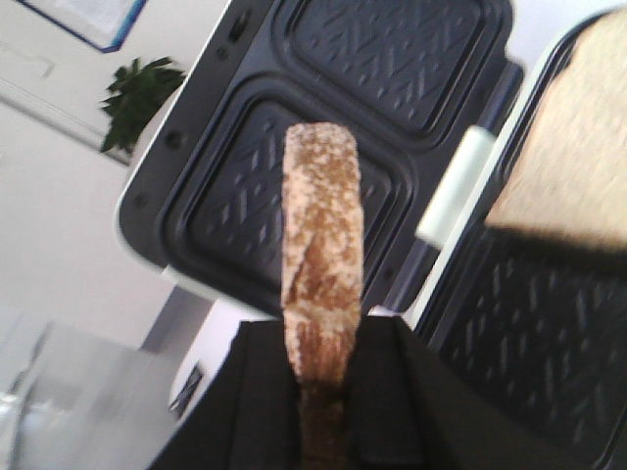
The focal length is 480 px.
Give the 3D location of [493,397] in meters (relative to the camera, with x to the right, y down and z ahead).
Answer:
(0.090, 0.086, 0.240)

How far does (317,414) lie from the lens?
0.341ft

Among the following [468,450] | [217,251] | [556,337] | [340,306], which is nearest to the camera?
[468,450]

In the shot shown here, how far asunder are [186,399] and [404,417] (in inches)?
24.37

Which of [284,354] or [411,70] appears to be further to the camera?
[411,70]

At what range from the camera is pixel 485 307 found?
0.879ft

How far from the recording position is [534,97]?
30.6 cm

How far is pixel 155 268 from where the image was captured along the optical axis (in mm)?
261

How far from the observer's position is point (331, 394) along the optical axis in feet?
0.337

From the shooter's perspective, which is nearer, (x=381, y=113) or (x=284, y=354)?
(x=284, y=354)

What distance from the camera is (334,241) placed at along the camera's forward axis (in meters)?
0.099

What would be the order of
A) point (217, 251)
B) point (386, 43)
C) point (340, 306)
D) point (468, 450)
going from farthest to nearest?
1. point (386, 43)
2. point (217, 251)
3. point (340, 306)
4. point (468, 450)

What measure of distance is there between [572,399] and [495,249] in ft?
0.304

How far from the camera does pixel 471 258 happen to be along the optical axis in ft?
0.952

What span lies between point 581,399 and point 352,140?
168 mm

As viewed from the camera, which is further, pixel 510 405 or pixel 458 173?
pixel 458 173

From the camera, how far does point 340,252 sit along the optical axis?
0.325 ft

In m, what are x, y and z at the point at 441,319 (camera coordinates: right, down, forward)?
(0.078, 0.057, 0.288)

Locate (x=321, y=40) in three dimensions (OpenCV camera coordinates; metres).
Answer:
(0.007, -0.111, 0.294)

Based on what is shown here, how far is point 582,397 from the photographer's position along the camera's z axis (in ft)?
0.681

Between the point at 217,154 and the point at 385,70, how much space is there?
120 mm

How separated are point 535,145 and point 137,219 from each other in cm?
22.1

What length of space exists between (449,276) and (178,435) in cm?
24.1
